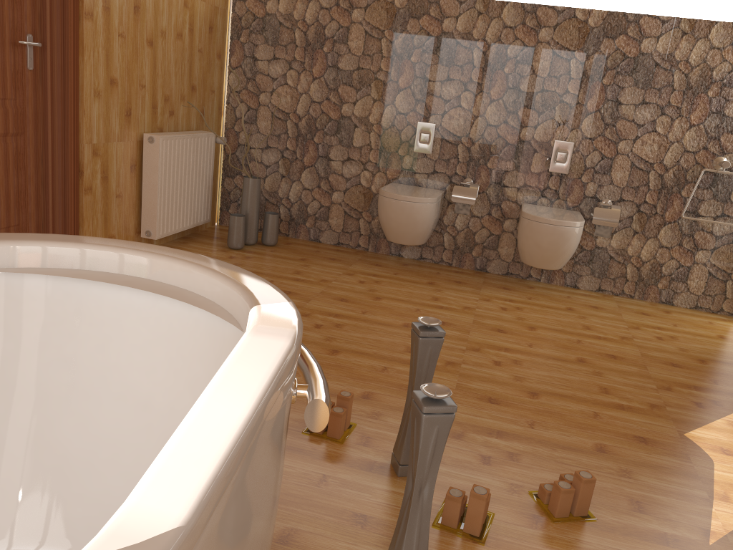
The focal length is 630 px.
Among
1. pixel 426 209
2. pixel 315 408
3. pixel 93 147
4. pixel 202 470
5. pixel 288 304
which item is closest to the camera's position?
pixel 202 470

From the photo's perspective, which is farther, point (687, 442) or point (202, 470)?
point (687, 442)

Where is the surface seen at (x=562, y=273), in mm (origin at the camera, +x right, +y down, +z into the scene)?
(1292, -7, 4188)

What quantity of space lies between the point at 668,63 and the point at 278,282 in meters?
2.63

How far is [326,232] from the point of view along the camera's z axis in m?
4.51

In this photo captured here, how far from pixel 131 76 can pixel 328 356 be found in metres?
1.94

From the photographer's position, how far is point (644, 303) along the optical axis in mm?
4075

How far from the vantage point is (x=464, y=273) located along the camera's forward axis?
13.9ft

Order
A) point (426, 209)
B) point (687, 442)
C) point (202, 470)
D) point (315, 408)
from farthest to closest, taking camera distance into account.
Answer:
point (426, 209) > point (687, 442) > point (315, 408) > point (202, 470)

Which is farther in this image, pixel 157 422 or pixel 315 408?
pixel 157 422

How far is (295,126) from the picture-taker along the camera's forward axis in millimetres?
4382

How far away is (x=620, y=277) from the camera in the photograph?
411cm

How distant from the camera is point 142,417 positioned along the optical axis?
134 centimetres

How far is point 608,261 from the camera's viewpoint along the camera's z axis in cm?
410

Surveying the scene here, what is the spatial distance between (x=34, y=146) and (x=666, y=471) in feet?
9.87

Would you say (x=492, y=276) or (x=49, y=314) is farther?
(x=492, y=276)

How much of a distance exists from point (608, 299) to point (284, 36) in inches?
108

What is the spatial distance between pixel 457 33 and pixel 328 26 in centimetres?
85

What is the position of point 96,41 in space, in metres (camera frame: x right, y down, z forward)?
(-1.31, -1.14, 3.09)

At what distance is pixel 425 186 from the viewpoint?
4269 millimetres

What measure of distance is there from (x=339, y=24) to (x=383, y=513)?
11.0 ft

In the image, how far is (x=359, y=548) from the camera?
5.09 feet

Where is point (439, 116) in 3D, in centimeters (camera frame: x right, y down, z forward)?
(47, -103, 414)
